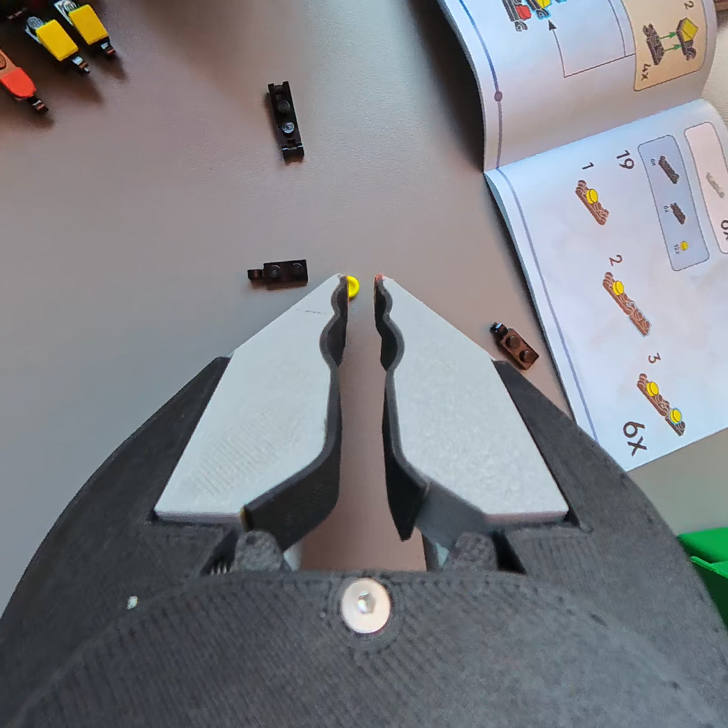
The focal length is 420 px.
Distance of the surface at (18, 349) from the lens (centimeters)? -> 14.9 centimeters
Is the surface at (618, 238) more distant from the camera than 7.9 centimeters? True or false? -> True
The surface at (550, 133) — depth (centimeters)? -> 15.6 centimeters
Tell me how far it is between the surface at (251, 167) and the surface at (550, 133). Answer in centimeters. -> 11.8 centimeters
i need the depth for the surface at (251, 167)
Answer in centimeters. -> 15.2 centimeters
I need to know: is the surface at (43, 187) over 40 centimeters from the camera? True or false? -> False
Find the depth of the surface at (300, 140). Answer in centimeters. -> 14.9 centimeters
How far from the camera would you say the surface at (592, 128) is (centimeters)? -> 16.1 centimeters
